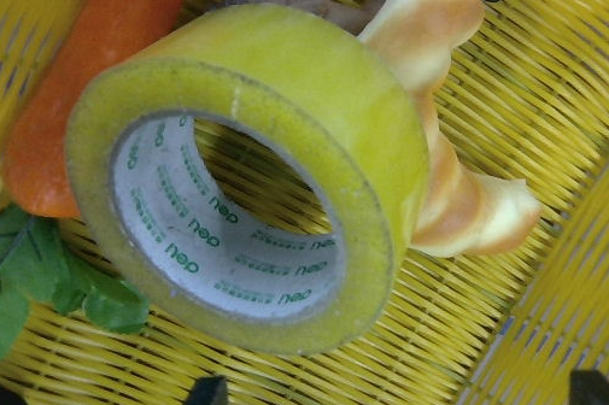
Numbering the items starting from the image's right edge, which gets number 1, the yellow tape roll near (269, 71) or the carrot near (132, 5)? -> The yellow tape roll.
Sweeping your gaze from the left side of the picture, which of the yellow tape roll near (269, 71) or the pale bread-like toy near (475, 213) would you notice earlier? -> The yellow tape roll.
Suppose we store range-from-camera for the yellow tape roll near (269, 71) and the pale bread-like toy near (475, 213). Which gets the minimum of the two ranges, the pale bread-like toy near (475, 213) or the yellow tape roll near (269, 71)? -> The yellow tape roll.
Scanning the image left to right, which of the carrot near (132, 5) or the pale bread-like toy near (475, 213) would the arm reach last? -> The pale bread-like toy.
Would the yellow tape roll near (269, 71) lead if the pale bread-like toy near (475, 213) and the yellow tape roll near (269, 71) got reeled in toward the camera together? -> Yes.
